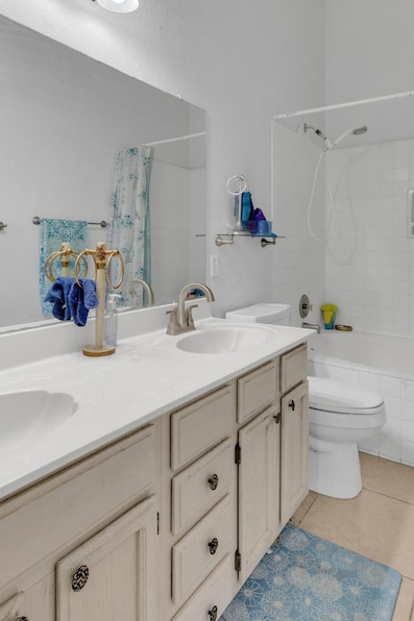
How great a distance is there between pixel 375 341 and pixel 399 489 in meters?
1.15

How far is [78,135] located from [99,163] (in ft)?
0.37

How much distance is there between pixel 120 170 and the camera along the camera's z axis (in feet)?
4.79

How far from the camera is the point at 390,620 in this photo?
1.47 m

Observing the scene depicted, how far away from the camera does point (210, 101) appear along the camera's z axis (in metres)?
1.87

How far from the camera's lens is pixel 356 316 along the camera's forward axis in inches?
126

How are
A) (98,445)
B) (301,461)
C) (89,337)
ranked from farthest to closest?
(301,461)
(89,337)
(98,445)

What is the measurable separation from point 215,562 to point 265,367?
54 cm

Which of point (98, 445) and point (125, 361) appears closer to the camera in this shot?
point (98, 445)

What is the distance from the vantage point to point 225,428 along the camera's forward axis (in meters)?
1.25

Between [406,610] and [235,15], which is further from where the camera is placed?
[235,15]

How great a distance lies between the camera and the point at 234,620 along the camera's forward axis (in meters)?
1.47

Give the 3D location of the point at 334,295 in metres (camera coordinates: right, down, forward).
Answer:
(0.98, -0.14, 3.29)

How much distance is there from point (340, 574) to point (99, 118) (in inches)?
70.0

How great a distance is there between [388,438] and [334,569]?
89cm

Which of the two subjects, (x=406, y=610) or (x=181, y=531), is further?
(x=406, y=610)

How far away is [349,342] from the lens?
3.10 m

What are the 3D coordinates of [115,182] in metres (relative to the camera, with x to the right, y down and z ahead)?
(-0.32, -0.46, 1.44)

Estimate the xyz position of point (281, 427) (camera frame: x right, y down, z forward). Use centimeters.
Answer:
(26, 39, 157)

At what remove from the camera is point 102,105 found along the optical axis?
1367 millimetres

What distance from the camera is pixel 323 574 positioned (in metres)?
1.64

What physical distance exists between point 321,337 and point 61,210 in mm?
2245

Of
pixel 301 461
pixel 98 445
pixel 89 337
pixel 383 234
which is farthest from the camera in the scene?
pixel 383 234
